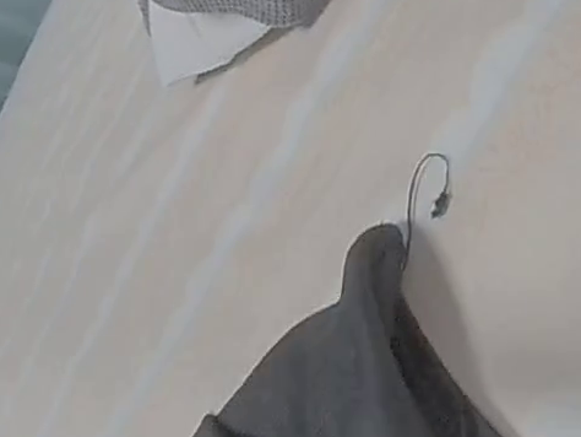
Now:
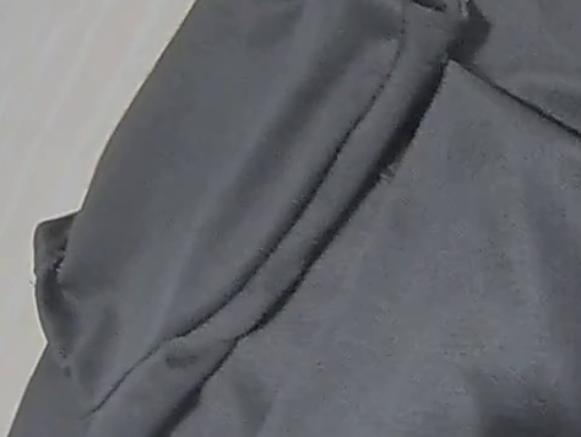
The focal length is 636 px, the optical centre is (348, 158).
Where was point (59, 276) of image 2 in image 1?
out of view
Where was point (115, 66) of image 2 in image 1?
[147, 348]
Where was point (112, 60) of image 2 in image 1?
[143, 336]
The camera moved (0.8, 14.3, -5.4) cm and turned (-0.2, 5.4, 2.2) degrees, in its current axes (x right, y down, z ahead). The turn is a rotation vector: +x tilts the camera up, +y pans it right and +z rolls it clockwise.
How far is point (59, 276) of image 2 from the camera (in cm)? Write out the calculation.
Same point in image 1: out of view, so can't triangulate
Estimated depth ≈ 24.9 cm
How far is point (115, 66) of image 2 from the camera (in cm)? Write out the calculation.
Same point in image 1: (147, 348)
Lens distortion: too large to triangulate
Estimated depth ≈ 33.2 cm
